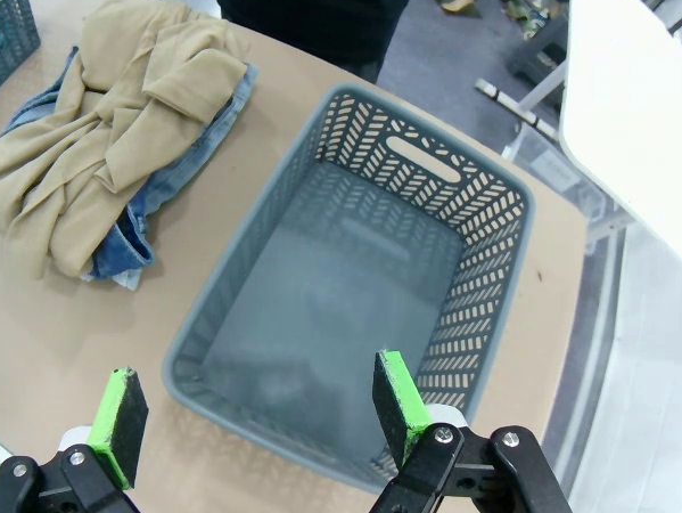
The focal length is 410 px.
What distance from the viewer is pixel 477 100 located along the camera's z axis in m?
1.783

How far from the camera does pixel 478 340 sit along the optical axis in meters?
0.333

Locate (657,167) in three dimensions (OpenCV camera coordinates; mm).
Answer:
(676, -195, 685)

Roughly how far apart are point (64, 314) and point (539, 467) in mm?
427

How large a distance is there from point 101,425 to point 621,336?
1880 mm

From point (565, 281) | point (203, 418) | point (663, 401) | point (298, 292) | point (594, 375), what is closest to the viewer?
point (203, 418)

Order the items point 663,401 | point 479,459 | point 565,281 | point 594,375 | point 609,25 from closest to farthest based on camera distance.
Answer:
point 479,459 → point 565,281 → point 609,25 → point 663,401 → point 594,375

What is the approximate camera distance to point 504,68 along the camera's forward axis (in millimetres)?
1924

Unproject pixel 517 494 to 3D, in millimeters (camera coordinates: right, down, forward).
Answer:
(39, 52, 75)

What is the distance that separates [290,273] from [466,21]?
2.187 metres

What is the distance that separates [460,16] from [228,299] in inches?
89.16

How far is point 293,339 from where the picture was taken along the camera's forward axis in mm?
399

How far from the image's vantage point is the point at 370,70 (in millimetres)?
698

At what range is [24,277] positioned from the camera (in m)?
0.350

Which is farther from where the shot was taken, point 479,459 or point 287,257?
point 287,257

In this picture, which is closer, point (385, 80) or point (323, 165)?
point (323, 165)

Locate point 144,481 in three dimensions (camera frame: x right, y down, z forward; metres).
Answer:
(-0.190, 0.216, 0.326)

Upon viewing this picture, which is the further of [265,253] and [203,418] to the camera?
[265,253]

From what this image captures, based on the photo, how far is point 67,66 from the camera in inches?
13.22

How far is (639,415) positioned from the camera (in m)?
1.148

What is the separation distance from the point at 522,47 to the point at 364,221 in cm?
197.7

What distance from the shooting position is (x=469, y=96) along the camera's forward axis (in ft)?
5.839

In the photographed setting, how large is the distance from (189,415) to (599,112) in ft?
2.782
